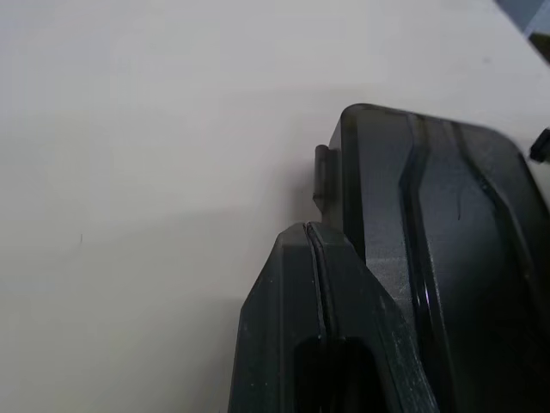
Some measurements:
- How far off is pixel [343, 247] from whoever took this picture? A rough figure will do. Say it as you would aloud.
- Seven centimetres.
- Need depth of pixel [375, 259] from the camera. A rough figure will do. Say it as you would aloud.
- Nine centimetres.
- For this image, determine the depth of pixel [348, 292]. A rough figure will do. Say it as you would aloud.
- Six centimetres.
